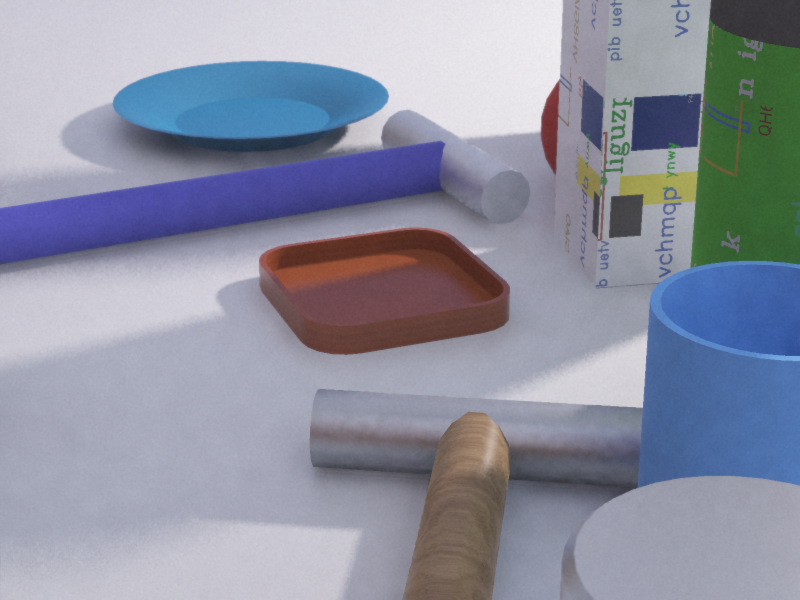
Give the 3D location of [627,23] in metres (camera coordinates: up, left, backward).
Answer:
(0.111, -0.092, -0.649)

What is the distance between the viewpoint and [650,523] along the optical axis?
0.28m

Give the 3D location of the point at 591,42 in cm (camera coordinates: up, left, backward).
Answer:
(10.7, -8.0, -67.2)

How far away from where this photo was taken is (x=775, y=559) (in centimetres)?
27.0

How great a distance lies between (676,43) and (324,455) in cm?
23.9

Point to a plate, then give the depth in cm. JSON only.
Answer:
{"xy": [251, 103], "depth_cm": 93.8}

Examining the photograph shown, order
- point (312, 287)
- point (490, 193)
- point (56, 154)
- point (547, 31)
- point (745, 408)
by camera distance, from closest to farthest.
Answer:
point (745, 408) < point (312, 287) < point (490, 193) < point (56, 154) < point (547, 31)

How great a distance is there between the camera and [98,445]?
56.7 cm

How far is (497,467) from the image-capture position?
1.669 feet

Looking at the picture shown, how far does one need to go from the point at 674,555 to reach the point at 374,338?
1.212 feet

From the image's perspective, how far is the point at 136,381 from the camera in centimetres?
61.3

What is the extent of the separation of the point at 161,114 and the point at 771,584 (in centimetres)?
68.7

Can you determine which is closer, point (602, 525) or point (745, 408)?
point (602, 525)

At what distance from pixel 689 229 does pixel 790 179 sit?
0.20 metres

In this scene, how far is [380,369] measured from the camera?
2.041 ft

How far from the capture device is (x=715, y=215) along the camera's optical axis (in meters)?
0.52

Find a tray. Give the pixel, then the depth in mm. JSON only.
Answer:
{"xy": [382, 290], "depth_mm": 686}

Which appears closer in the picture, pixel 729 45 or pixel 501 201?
pixel 729 45

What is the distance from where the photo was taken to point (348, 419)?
536 millimetres
